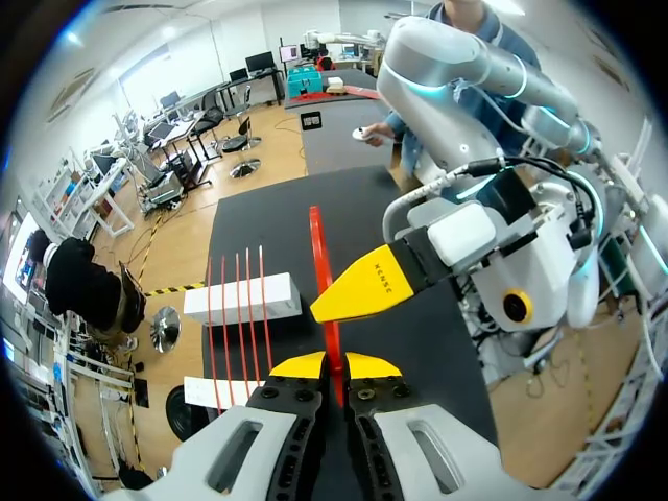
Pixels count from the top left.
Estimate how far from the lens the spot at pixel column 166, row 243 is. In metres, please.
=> 1.729 metres
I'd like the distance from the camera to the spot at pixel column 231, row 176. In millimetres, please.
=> 2211 millimetres
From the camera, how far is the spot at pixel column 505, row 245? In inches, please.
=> 4.4 inches
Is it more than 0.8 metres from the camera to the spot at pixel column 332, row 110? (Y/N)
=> Y
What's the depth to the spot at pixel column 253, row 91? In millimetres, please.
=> 3301 millimetres
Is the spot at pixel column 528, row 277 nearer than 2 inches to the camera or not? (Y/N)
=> N
